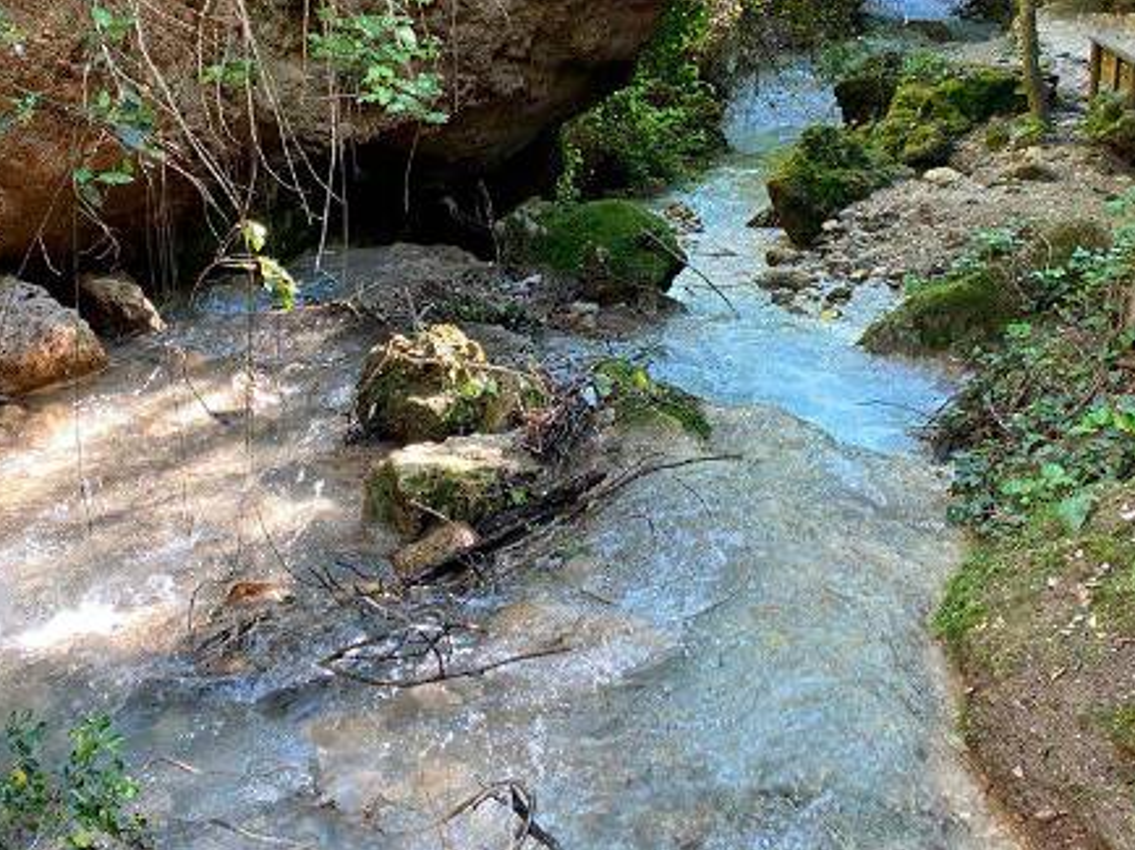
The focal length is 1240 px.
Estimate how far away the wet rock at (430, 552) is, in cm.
501.2
